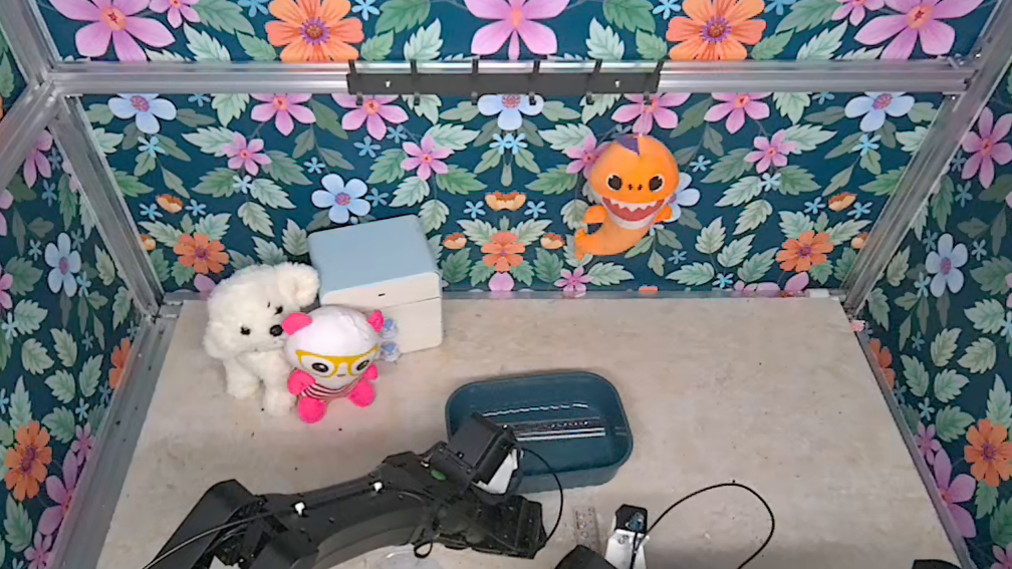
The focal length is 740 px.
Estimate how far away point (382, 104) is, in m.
1.01
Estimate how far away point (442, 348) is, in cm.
115.4
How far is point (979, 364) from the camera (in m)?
0.98
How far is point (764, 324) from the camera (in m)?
1.19
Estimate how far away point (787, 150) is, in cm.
105.9
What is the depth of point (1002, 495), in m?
0.94
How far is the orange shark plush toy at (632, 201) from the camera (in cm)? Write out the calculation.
Physical span: about 10.8 cm
Edge pixels: (593, 194), (671, 208)
Span in the image = sqrt((671 - 593)^2 + (208 - 194)^2) = 79 px
Distance = focal length * physical span / span in the image = 740 * 10.8 / 79 = 101.2 cm
